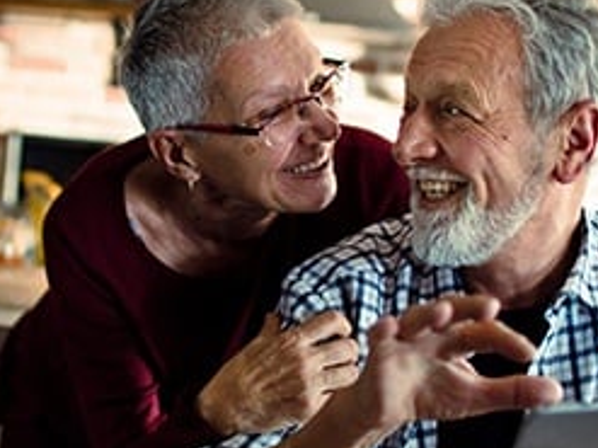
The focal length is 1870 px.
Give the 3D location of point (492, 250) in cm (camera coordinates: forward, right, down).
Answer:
(197, 20, 3)

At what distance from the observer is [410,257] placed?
205cm

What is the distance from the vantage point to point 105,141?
545 centimetres

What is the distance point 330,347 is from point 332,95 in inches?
18.6

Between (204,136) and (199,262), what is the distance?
0.55ft

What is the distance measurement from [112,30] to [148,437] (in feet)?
11.8

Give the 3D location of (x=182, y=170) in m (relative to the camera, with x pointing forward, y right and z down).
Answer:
(2.31, -0.14, -0.07)

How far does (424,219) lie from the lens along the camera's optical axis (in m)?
1.95

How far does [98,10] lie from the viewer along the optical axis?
5381 mm

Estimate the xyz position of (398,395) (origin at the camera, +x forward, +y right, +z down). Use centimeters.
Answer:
(166, 9, 15)

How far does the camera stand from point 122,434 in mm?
2156

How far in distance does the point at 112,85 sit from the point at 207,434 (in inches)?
144

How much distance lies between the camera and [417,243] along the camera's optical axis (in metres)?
1.96

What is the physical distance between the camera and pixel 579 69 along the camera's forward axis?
1.97m

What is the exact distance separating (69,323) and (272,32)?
1.41 ft

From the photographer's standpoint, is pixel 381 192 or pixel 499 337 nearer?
pixel 499 337

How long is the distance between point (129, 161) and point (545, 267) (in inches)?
25.2

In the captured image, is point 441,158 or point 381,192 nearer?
point 441,158

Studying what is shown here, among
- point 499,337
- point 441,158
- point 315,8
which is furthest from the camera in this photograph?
point 315,8

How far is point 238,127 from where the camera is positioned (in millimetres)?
2248

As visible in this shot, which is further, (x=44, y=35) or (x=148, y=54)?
(x=44, y=35)

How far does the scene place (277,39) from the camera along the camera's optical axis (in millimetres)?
2272

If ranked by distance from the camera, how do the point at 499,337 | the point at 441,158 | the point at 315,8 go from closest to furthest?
the point at 499,337, the point at 441,158, the point at 315,8
